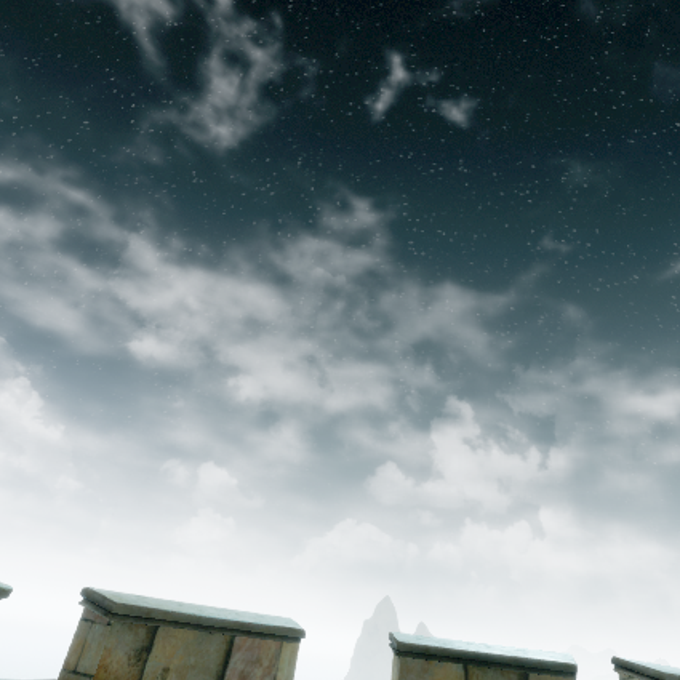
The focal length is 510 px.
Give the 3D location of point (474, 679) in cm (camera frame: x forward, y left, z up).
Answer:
(686, -177, -421)

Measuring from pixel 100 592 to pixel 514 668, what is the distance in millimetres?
5012

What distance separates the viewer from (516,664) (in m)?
6.77

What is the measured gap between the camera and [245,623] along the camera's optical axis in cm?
658

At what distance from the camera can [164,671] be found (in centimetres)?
603

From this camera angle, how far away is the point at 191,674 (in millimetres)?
6216

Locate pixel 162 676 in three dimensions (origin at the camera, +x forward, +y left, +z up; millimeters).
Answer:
(6006, 1774, -3452)

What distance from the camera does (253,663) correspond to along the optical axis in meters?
6.56

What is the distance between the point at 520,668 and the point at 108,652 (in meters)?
4.80

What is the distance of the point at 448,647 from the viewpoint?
704 centimetres

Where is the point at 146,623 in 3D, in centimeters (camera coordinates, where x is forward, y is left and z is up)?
(598, 195, -292)

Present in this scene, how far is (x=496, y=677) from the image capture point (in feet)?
22.4

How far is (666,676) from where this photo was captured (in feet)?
21.6

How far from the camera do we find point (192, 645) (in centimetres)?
630
